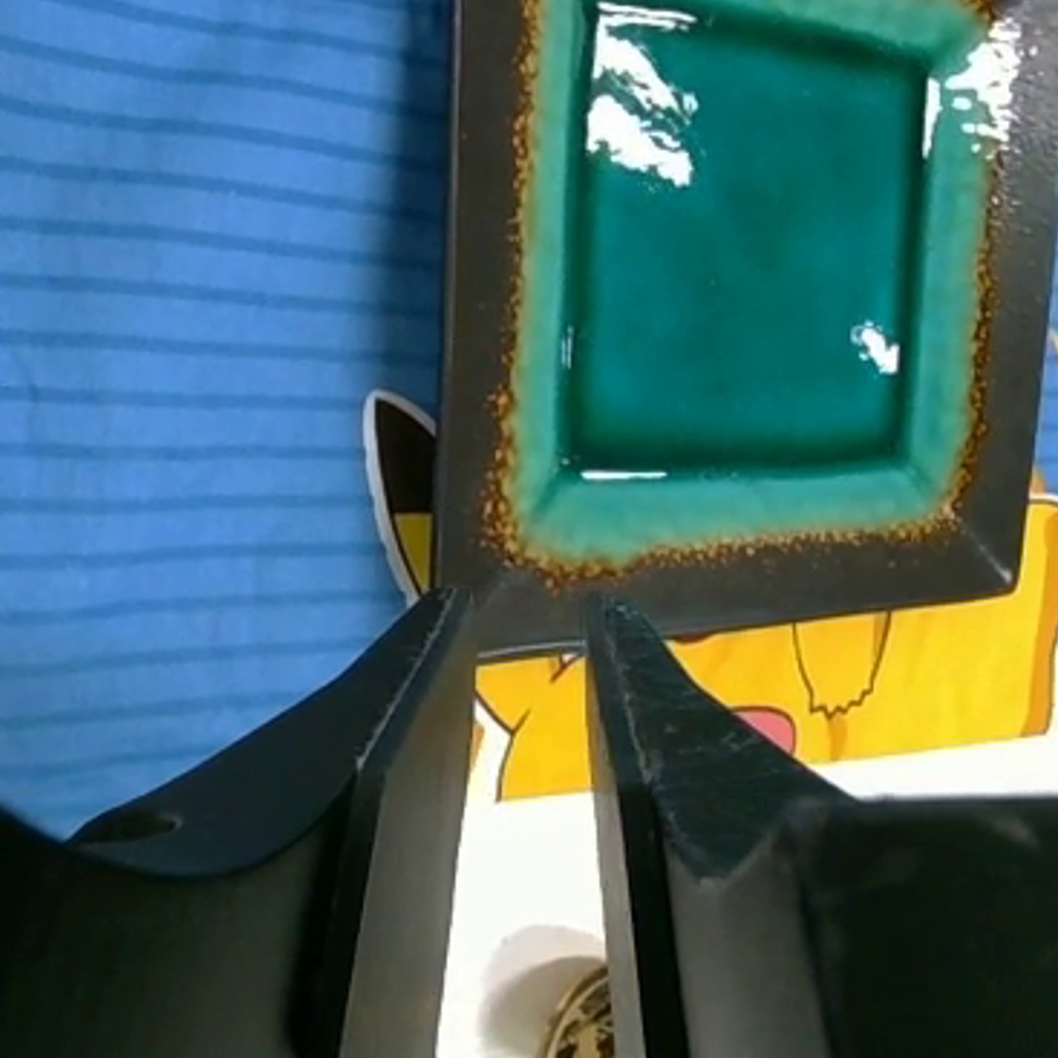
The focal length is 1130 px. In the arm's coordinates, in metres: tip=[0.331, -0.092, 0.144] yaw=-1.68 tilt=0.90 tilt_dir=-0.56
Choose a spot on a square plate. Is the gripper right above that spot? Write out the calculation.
Square plate: pixel (768, 61)
Spot straight below the gripper: (276, 509)
Offset right in the picture: about 0.133 m
Offset up in the picture: about 0.114 m
Picture right, in the arm's axes = (cos(yaw), sin(yaw)) = (cos(-1.68), sin(-1.68)) = (-0.109, -0.994)
Picture up, in the arm's axes = (-sin(yaw), cos(yaw)) = (0.994, -0.109)
Move = offset right * picture right + offset up * picture up = 0.133 * (-0.109, -0.994) + 0.114 * (0.994, -0.109) = (0.099, -0.145) m
Target = tip + move = (0.331, -0.092) + (0.099, -0.145) = (0.430, -0.237) m
Distance to move = sqrt(0.099^2 + (-0.145)^2) = 0.176 m
Lined up (within 0.02 m)? 0.176 >= 0.02, so no
